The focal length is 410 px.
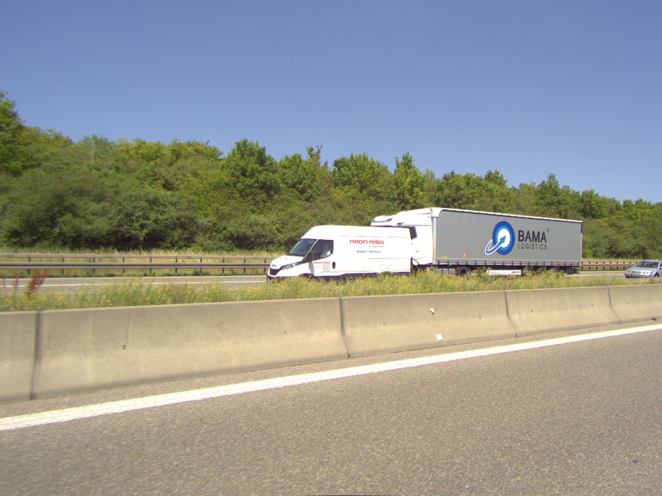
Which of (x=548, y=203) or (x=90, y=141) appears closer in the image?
(x=90, y=141)

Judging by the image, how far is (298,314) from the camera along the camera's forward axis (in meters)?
5.59

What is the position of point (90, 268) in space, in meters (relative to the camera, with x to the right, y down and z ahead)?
(-12.56, 1.05, 21.96)

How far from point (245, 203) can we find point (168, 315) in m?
34.8

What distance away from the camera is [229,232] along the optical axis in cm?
3499

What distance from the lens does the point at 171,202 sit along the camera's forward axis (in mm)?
34150

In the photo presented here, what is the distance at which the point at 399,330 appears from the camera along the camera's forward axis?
623 cm

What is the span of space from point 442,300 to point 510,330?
1560 mm

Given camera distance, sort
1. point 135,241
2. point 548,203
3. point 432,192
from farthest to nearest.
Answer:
point 548,203 → point 432,192 → point 135,241

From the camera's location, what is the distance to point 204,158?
42945 mm

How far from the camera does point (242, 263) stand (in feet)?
83.4

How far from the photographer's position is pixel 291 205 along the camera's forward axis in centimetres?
3902

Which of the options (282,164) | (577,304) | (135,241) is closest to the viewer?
(577,304)

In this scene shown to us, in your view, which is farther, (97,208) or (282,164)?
(282,164)

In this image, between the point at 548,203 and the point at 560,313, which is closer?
the point at 560,313

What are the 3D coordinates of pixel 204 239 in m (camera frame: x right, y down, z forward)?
(-9.91, -0.66, 32.60)

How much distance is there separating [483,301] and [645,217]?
3121 inches

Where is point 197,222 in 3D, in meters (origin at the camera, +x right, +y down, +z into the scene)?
(-10.95, -2.03, 34.17)

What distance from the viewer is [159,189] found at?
1330 inches

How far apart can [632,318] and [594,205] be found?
71187 millimetres

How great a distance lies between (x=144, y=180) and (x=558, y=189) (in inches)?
2478

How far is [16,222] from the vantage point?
2827 cm

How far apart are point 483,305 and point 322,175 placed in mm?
45959
